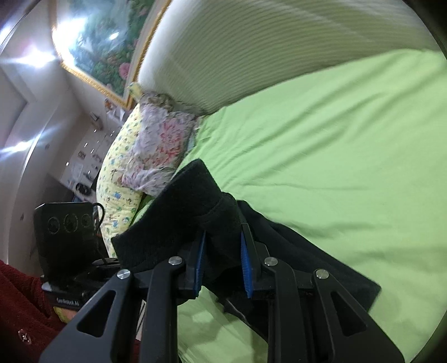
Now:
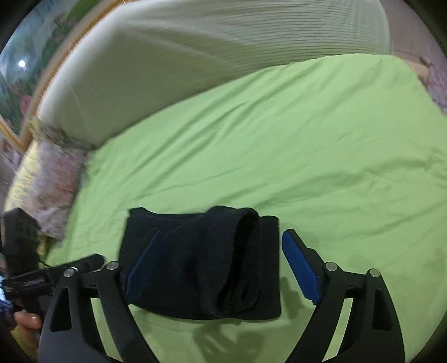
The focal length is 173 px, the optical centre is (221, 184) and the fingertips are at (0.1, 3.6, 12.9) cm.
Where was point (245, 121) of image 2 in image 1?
[383, 121]
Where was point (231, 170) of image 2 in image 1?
[359, 187]
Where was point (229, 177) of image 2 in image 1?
[354, 197]
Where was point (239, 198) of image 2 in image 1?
[357, 231]
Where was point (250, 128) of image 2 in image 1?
[389, 133]
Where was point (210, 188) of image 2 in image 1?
[330, 203]
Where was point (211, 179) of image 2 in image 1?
[333, 192]
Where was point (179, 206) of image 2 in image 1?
[288, 212]
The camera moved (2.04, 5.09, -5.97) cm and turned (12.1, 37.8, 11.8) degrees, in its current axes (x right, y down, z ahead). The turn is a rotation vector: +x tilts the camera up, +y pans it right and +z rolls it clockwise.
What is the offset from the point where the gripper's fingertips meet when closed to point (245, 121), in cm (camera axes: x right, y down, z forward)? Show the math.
Match in image 1: (383, 121)
Lens distortion: too large to triangulate
Depth by eye ≈ 33.2 cm
Right of the camera ≈ 4.9 cm
Down from the camera ≈ -12.7 cm
Offset = (right, down, depth) - fingertips = (4.9, -12.7, 33.2) - (0.1, 3.6, 12.9) = (4.8, -16.3, 20.3) cm
Between the fingers? no
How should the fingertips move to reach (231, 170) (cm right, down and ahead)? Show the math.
Match in image 1: (359, 187)
Lens distortion: too large to triangulate
Depth by eye ≈ 29.6 cm
Right of the camera = (x - centre x) × depth / focal length = (231 - 221) × 29.6 / 173 = 1.7 cm
Down from the camera = (y - centre y) × depth / focal length = (170 - 184) × 29.6 / 173 = -2.4 cm
Offset = (right, down, depth) - fingertips = (1.7, -2.4, 29.6) - (0.1, 3.6, 12.9) = (1.6, -6.0, 16.7) cm
Between the fingers? no
